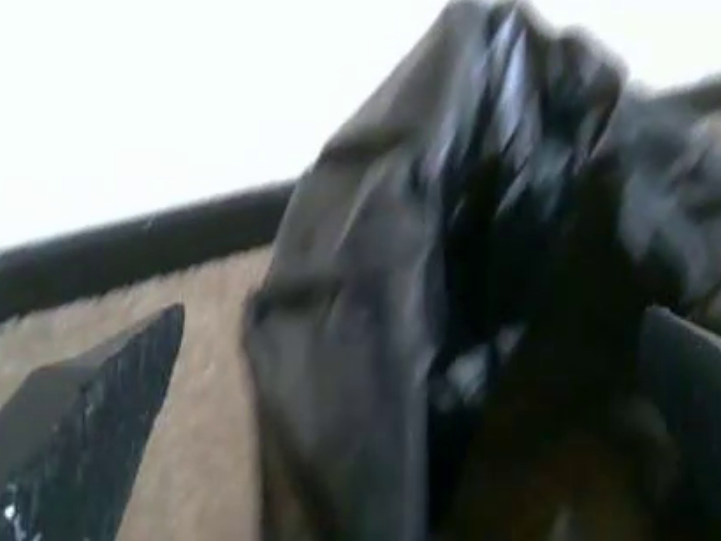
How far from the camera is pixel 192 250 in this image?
49.9 centimetres

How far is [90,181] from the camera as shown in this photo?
0.415 meters

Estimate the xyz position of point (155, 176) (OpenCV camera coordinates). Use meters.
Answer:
(-0.156, -0.053, 0.442)

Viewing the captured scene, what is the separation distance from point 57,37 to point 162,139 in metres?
0.092

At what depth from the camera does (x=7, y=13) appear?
0.328 metres

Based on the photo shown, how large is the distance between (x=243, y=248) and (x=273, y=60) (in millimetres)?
143

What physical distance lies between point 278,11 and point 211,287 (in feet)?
0.630

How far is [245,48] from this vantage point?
1.379ft

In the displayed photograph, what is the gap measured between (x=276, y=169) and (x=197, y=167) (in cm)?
7.3

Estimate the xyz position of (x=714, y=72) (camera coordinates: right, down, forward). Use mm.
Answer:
(517, -215, 833)

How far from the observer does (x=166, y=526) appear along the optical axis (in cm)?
39.7

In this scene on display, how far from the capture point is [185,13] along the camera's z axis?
38.3 cm

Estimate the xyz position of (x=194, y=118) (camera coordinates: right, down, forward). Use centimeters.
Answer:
(-12.3, -8.4, 43.1)

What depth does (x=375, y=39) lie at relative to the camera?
479mm

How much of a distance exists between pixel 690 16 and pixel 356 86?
1.565ft

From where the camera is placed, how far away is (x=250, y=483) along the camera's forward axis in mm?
429

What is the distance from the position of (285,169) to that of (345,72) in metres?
0.082

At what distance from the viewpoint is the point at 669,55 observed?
737mm
